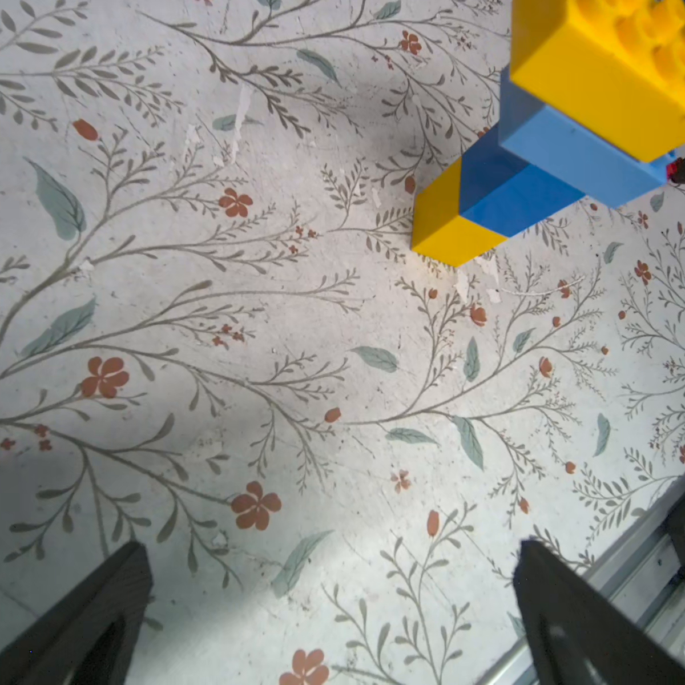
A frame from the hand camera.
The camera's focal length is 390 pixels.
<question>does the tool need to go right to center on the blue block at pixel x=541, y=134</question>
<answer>yes</answer>
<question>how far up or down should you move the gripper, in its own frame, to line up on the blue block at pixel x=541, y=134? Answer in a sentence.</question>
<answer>The up/down move of the end effector in its own frame that lines it up with the blue block at pixel x=541, y=134 is 0.088 meters up.</answer>
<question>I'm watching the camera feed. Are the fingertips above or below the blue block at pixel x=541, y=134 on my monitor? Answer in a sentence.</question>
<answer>In the image, the fingertips are below the blue block at pixel x=541, y=134.</answer>
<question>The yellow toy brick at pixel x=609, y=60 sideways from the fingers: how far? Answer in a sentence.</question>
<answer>The side offset from the fingertips to the yellow toy brick at pixel x=609, y=60 works out to 0.076 meters to the right.</answer>
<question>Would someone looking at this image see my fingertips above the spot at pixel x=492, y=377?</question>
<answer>No.</answer>
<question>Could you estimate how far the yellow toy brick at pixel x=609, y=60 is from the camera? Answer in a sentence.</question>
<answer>As far as I can tell, the yellow toy brick at pixel x=609, y=60 is 0.104 meters from the camera.</answer>
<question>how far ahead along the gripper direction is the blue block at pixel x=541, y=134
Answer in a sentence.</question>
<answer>Ignoring sideways offset, the blue block at pixel x=541, y=134 is ahead of the fingertips along the tool axis by 0.084 meters.</answer>
